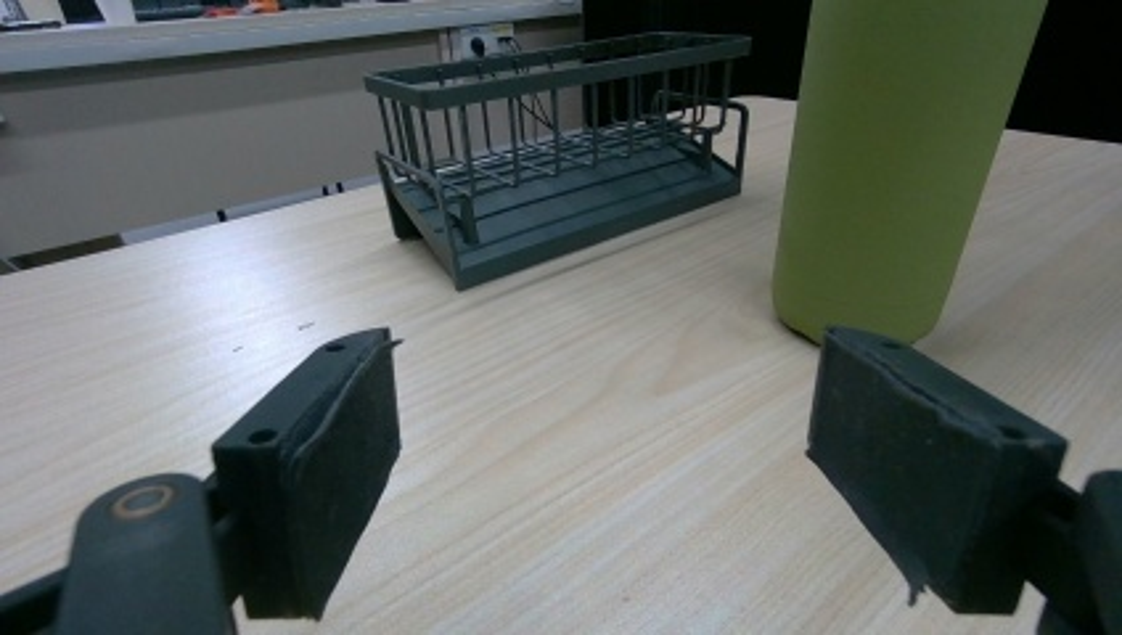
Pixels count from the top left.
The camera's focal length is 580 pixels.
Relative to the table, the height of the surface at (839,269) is 1.6 in.
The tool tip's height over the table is 3.2 in.
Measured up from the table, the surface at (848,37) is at 4.9 in.
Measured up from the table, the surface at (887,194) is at 2.8 in.
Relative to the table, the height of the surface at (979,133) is 3.7 in.
